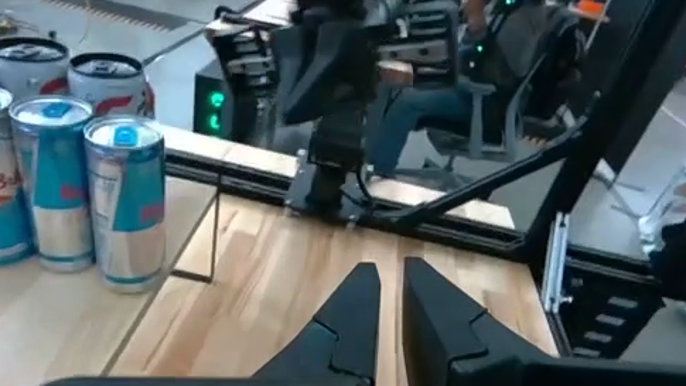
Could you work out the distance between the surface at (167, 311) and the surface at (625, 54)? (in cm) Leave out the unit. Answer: 67.3
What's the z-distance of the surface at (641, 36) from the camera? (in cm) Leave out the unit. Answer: 59.1
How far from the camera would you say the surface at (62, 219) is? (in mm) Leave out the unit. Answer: 339
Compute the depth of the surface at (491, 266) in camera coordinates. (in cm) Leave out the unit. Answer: 76.2
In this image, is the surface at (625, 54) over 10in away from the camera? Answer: Yes.
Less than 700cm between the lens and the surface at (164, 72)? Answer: Yes.
